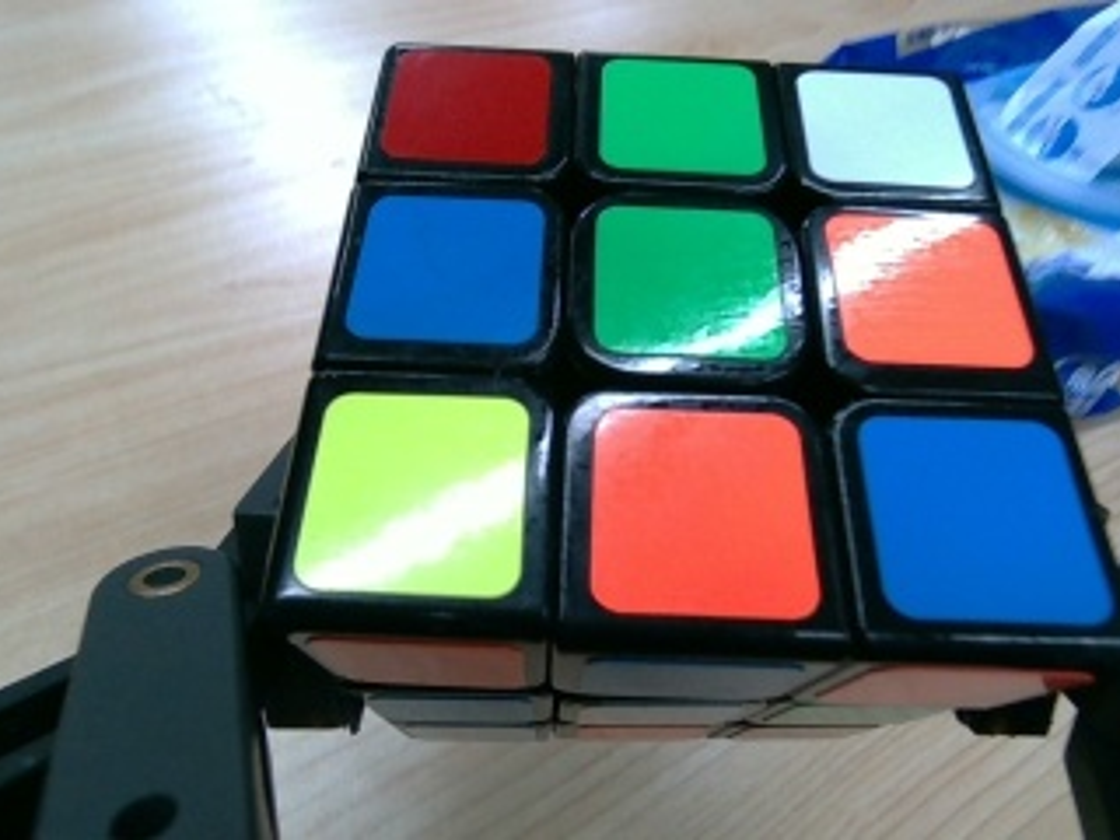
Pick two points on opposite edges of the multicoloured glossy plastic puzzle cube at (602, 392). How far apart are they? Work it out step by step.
Physical size ~ 6.8 cm
Opposite edges: (309, 392), (1055, 392)
Apparent size = 1055 - 309 = 746 px
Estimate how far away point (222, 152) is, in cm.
26.0
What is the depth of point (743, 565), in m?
0.061
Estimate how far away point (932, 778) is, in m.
0.156
